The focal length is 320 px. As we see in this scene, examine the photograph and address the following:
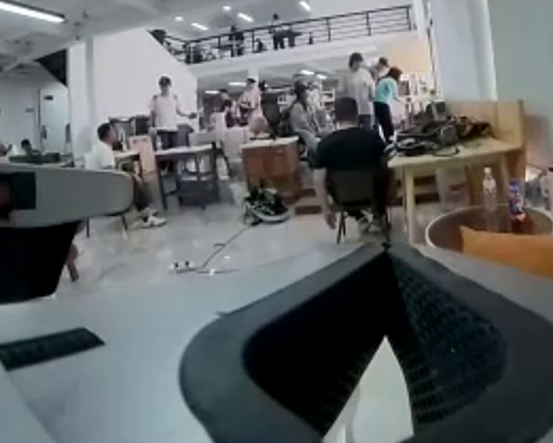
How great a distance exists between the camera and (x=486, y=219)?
4.981ft

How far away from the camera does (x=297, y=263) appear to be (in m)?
2.310

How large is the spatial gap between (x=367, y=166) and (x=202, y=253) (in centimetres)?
167.0

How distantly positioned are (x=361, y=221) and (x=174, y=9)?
3.737 meters

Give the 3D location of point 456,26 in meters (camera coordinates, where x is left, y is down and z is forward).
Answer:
(-1.658, -1.765, 2.297)

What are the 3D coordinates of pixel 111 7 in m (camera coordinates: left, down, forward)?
(2.622, -2.753, 3.995)

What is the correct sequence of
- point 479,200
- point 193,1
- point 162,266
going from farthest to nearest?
1. point 193,1
2. point 162,266
3. point 479,200

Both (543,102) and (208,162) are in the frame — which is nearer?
(543,102)

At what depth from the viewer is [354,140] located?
2.093m

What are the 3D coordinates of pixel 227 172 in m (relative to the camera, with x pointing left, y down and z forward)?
(0.685, -0.648, 4.653)

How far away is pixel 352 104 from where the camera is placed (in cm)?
215.2

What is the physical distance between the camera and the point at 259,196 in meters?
3.894

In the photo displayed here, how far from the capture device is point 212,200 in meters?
4.710

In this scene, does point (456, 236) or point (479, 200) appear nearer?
point (456, 236)

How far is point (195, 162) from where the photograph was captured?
4.368 metres

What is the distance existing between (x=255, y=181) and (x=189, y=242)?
1102mm

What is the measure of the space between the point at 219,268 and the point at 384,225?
52.00 inches

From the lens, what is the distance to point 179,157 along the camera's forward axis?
4319 mm

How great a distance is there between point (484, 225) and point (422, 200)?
162.4 centimetres

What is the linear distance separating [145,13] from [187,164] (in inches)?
88.10

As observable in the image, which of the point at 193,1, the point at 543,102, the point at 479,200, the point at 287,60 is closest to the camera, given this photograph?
the point at 543,102

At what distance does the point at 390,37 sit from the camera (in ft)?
13.256

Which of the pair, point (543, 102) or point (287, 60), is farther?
point (287, 60)
